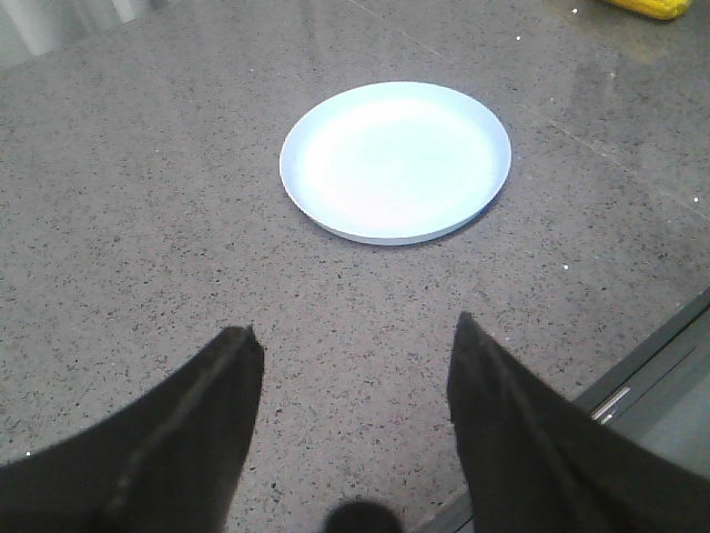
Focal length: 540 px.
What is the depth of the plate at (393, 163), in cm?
42.7
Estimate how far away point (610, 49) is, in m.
0.53
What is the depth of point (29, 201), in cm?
46.7
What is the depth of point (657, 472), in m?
0.07
